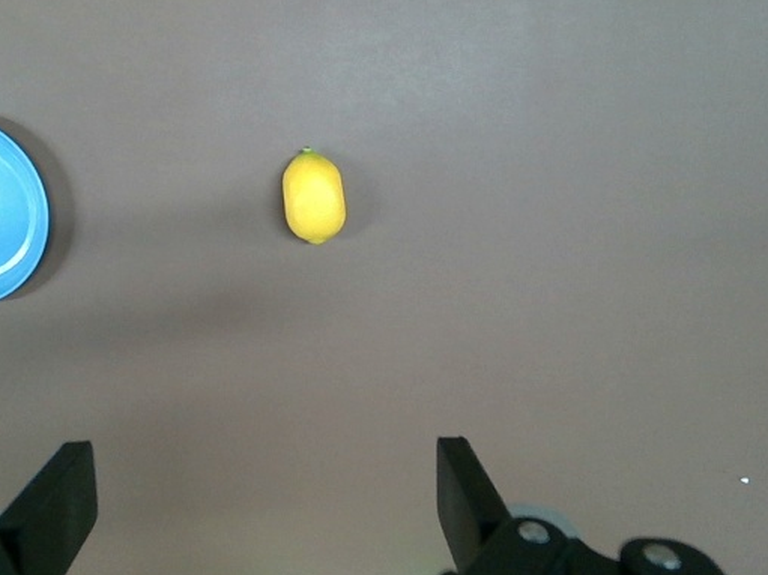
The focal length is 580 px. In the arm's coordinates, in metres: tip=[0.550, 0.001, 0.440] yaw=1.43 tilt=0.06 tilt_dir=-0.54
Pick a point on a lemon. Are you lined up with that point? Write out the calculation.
Lemon: pixel (313, 195)
Spot straight below the gripper: (299, 227)
Error right in the picture ≈ 0.013 m
Error up in the picture ≈ 0.030 m
Picture right, in the arm's axes = (cos(yaw), sin(yaw)) = (cos(1.43), sin(1.43)) = (0.140, 0.990)
Picture up, in the arm's axes = (-sin(yaw), cos(yaw)) = (-0.990, 0.140)
Move = error right * picture right + error up * picture up = 0.013 * (0.140, 0.990) + 0.030 * (-0.990, 0.140) = (-0.028, 0.017) m
Target = tip + move = (0.550, 0.001) + (-0.028, 0.017) = (0.522, 0.018) m
Distance to move = sqrt((-0.028)^2 + 0.017^2) = 0.033 m
Lined up (within 0.02 m)? 0.033 >= 0.02, so no
